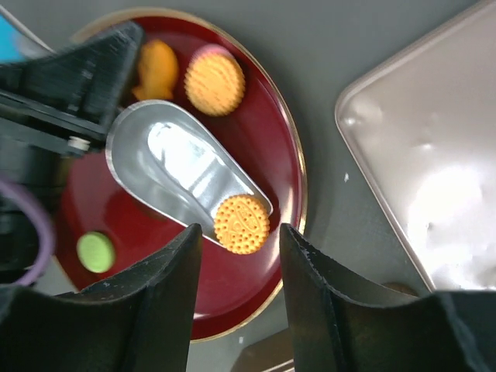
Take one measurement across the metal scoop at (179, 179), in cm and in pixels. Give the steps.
True size ≈ 7.6 cm
Edges: (151, 207), (217, 142)
Size in pixels = sqrt((217 - 151)^2 + (207 - 142)^2) = 93 px
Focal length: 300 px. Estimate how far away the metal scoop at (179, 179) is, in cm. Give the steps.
Depth = focal length * true size / size in pixels = 300 * 7.6 / 93 = 24.5 cm
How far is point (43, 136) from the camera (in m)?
0.196
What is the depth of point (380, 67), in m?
0.216
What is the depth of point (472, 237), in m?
0.212
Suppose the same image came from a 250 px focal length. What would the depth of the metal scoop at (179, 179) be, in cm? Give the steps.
Depth = focal length * true size / size in pixels = 250 * 7.6 / 93 = 20.4 cm
